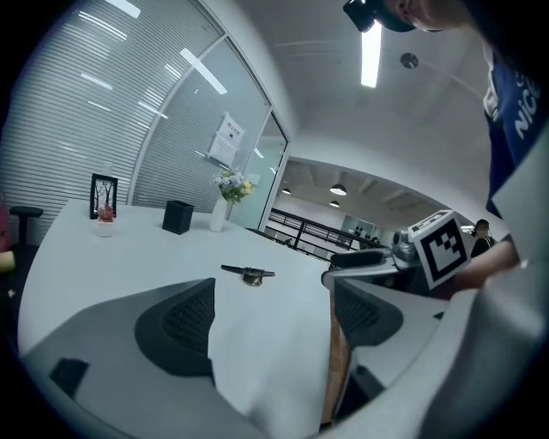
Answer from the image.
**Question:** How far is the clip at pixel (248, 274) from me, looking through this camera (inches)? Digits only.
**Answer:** 13.1

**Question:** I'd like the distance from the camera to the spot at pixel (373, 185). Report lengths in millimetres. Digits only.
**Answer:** 3677

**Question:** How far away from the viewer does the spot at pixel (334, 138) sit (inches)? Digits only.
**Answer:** 83.9

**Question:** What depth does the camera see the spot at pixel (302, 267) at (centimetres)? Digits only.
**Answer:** 55.5

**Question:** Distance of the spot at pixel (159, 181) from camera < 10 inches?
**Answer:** No

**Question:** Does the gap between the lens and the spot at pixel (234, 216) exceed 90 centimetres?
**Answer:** Yes

